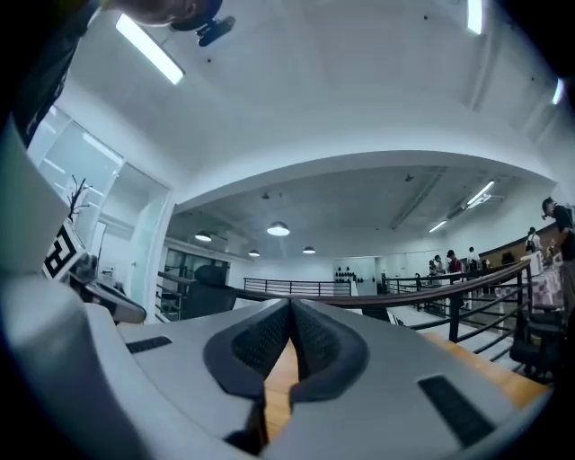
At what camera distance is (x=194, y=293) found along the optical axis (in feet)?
3.268

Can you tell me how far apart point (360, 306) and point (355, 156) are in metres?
1.410

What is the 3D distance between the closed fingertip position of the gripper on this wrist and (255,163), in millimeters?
1954

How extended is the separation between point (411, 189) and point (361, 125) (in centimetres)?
392.4

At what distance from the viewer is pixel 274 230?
355.1 centimetres

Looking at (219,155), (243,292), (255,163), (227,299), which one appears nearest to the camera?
(227,299)

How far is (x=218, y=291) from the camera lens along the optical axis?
98.1 cm

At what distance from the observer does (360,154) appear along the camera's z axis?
1.229 meters

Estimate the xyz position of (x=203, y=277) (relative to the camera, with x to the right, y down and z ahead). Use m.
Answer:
(-0.781, 0.411, 1.072)

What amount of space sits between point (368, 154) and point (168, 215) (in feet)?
10.938

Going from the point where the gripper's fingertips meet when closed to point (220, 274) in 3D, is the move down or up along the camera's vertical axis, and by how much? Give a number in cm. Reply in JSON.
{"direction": "down", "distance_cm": 31.2}

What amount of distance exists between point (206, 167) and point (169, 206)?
41.43 inches

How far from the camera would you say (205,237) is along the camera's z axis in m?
4.774

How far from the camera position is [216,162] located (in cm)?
214.4

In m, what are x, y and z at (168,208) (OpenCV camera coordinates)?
(-2.360, -0.439, 2.103)

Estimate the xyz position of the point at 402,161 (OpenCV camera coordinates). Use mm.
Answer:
(1269, -799, 1186)

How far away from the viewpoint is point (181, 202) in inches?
89.71

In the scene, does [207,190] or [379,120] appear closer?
[379,120]

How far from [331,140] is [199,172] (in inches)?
97.78

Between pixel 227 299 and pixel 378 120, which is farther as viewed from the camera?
pixel 378 120

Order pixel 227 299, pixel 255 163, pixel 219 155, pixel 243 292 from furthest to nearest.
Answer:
pixel 219 155
pixel 255 163
pixel 243 292
pixel 227 299

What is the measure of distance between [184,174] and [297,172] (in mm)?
2645

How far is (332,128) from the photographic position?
4.783ft

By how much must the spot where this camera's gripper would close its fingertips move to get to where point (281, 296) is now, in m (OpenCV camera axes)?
(-0.060, 0.453, 0.901)

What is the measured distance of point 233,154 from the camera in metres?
2.000

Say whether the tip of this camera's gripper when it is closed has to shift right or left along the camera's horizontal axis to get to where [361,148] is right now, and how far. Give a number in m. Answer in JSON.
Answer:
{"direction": "right", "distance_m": 0.771}

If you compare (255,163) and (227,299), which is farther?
(255,163)
